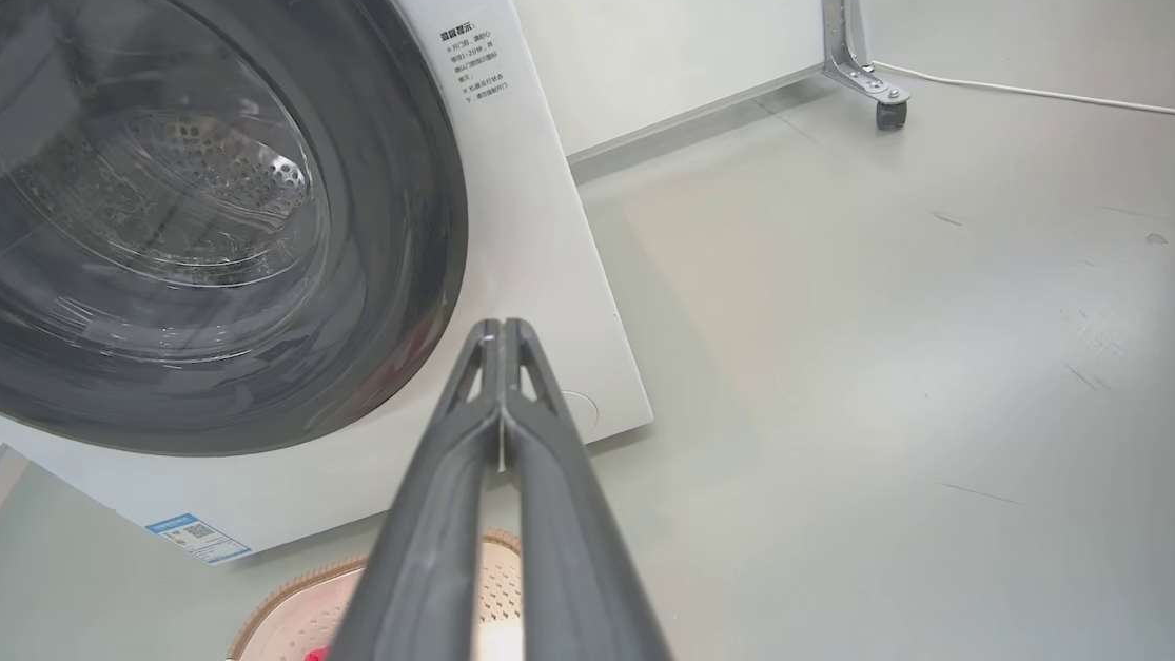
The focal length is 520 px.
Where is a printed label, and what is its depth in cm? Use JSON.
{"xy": [466, 40], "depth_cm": 33.7}
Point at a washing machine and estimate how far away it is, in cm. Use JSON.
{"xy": [209, 179], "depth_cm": 42.1}
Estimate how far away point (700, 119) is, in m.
1.088
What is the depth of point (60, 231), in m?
0.429
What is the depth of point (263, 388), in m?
0.456
